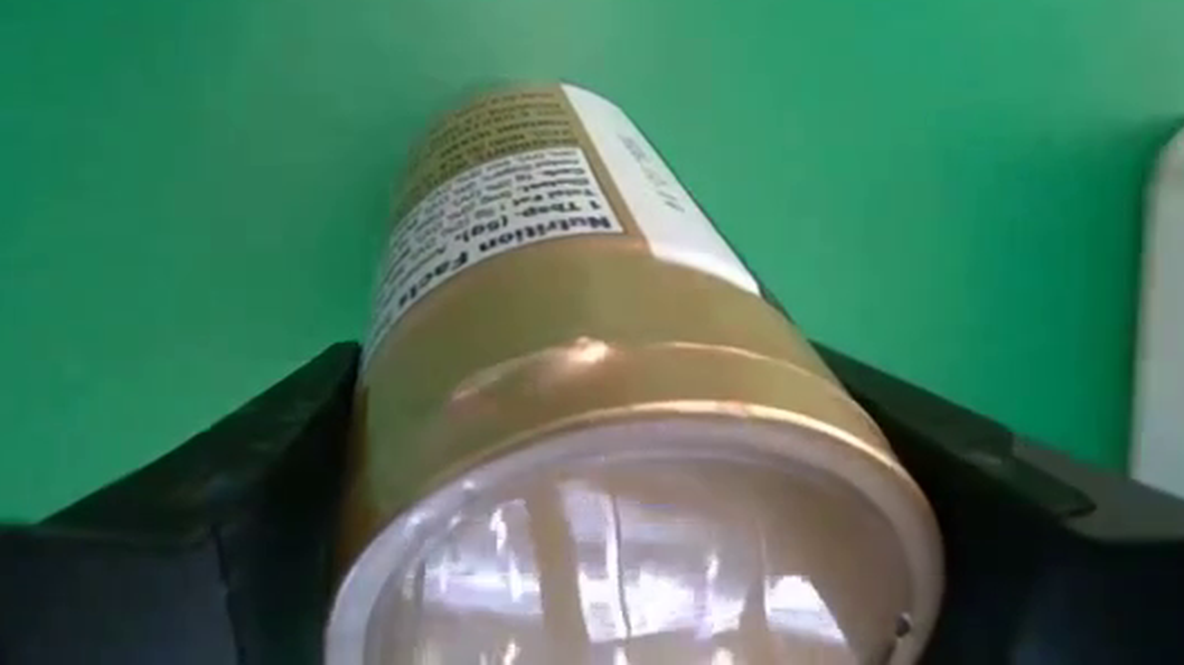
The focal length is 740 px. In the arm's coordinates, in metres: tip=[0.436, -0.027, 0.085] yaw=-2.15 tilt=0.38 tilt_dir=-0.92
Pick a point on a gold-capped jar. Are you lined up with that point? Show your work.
Gold-capped jar: pixel (589, 375)
Where the gripper would land: (564, 389)
Offset right in the picture: about -0.008 m (as if seen from straight overhead; perspective puts the point's pixel right of the landing spot)
Offset up in the picture: about 0.008 m
Picture right, in the arm's axes = (cos(yaw), sin(yaw)) = (cos(-2.15), sin(-2.15)) = (-0.547, -0.837)
Picture up, in the arm's axes = (-sin(yaw), cos(yaw)) = (0.837, -0.547)
Move = offset right * picture right + offset up * picture up = -0.008 * (-0.547, -0.837) + 0.008 * (0.837, -0.547) = (0.011, 0.002) m
Goal = tip + move = (0.436, -0.027) + (0.011, 0.002) = (0.447, -0.025) m
Distance to move = sqrt(0.011^2 + 0.002^2) = 0.011 m
Lined up (within 0.02 m)? 0.011 < 0.02, so yes
